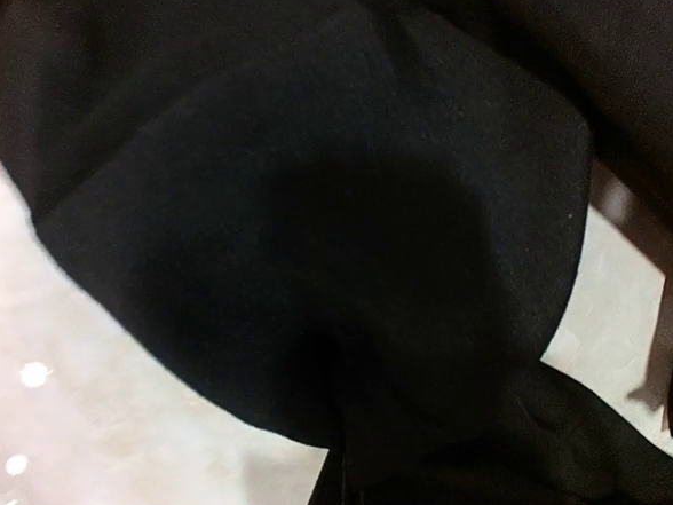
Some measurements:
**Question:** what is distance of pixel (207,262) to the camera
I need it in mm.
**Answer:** ~122 mm

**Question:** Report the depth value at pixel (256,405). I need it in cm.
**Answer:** ~12.1 cm

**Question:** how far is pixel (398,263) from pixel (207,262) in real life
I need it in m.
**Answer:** ~0.060 m

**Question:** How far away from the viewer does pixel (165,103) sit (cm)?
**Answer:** ~12.0 cm

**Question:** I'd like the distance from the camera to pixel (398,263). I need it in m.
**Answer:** ~0.112 m

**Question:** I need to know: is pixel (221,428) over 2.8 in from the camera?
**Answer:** yes

